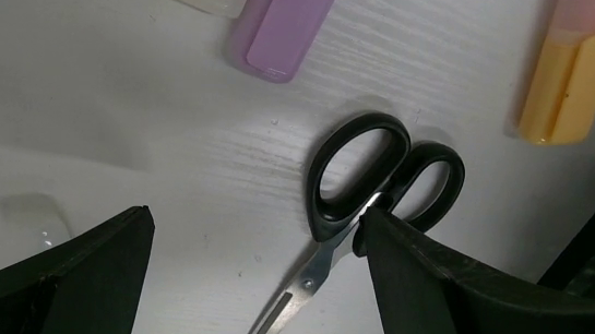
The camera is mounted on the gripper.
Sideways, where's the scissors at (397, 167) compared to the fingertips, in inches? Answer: Right 2.2in
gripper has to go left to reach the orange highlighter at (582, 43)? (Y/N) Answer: N
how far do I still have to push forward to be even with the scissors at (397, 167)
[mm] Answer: 25mm
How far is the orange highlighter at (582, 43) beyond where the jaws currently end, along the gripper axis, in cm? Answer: 4.1cm
